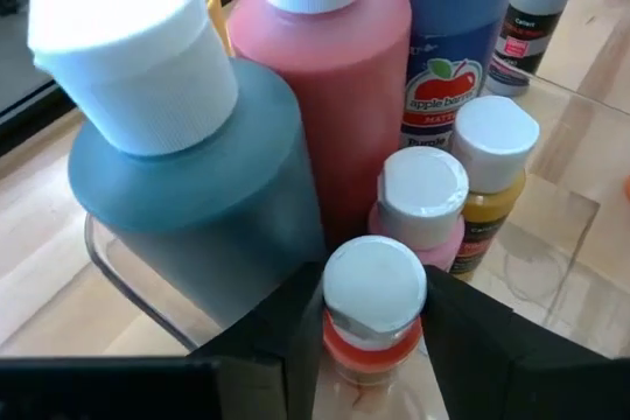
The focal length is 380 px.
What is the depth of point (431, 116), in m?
0.142
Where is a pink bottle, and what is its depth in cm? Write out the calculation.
Location: (422, 181)
Edges: (378, 191), (458, 214)
Size in pixels = √((458 − 378)² + (214 − 191)²) = 83 px
True size ≈ 2.4 cm
Depth = focal length × true size / size in pixels = 380 × 2.4 / 83 = 11.0 cm
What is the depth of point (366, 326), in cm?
9.1
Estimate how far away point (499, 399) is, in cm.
6.3
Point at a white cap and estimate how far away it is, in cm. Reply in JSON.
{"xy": [130, 53], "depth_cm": 5.1}
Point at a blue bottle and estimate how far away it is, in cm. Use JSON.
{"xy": [191, 179], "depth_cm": 6.7}
